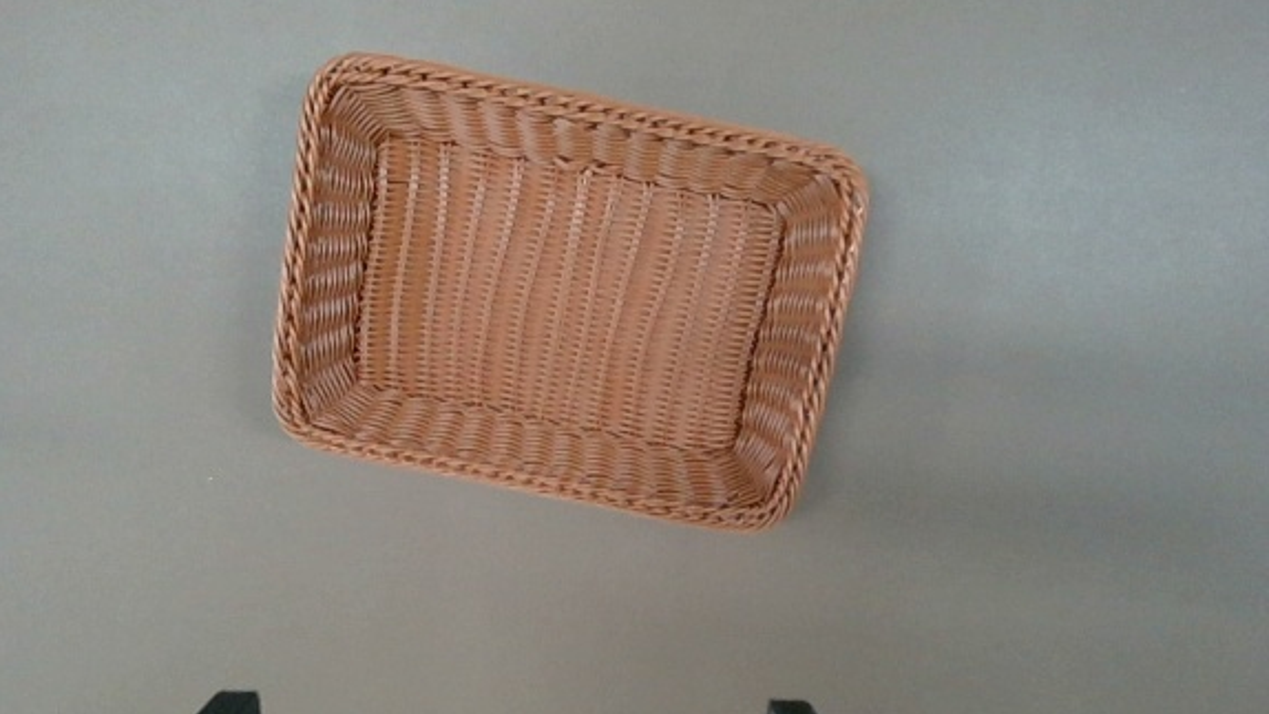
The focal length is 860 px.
What's the actual width across the brown basket?
=> roughly 242 millimetres
What is the true length of the brown basket, not its size in pixels?
=> roughly 342 millimetres
